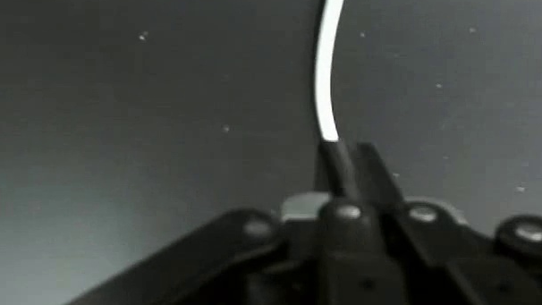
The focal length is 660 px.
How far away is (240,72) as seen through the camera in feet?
1.040

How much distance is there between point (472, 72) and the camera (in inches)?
12.79

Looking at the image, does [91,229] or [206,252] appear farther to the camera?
[91,229]

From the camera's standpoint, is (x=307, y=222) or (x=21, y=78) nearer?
(x=307, y=222)

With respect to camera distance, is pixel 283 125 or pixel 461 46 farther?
pixel 283 125

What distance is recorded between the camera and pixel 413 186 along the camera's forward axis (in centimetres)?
36.6

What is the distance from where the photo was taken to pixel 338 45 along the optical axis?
0.311m

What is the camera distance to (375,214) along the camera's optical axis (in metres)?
0.133

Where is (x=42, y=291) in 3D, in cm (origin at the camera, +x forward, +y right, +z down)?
(40.0, -14.0, 8.5)

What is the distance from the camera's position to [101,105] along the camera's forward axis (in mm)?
324

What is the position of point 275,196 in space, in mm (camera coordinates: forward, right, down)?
(365, 2, 24)

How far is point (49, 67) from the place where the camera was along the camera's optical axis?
309 mm

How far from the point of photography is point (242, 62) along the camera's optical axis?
1.031 ft

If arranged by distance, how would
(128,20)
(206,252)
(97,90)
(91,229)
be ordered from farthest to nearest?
(91,229), (97,90), (128,20), (206,252)

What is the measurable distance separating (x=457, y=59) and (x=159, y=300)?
25.3cm

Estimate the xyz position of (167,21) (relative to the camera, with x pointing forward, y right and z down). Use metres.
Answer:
(0.299, -0.048, -0.061)

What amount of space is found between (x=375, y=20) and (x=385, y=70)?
2.8cm

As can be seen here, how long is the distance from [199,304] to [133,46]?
0.727 feet

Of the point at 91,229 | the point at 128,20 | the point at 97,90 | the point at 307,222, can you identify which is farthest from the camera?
the point at 91,229

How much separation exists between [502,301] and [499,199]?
292 mm

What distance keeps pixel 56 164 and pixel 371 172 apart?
235 millimetres

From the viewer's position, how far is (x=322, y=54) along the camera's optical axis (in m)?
0.311

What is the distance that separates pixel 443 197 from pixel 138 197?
0.168 m
